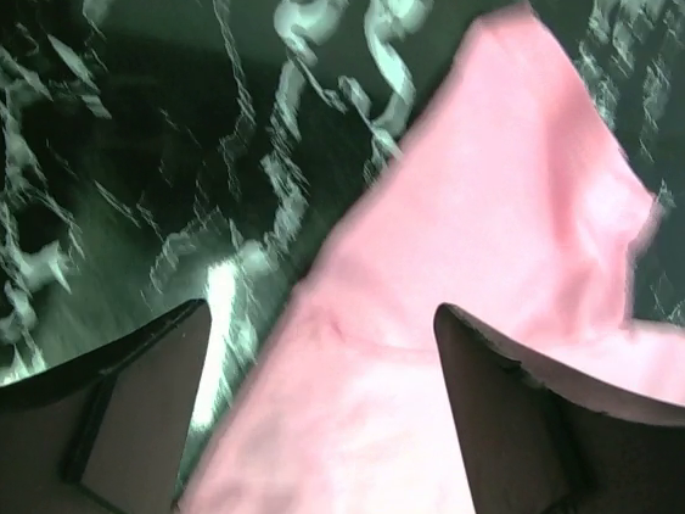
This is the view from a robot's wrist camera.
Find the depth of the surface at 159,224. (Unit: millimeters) 190 mm
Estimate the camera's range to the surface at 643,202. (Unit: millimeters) 300 mm
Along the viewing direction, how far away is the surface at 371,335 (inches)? 10 in
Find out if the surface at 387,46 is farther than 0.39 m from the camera No
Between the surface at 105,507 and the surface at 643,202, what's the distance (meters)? 0.33 m
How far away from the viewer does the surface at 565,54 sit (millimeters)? 245 mm
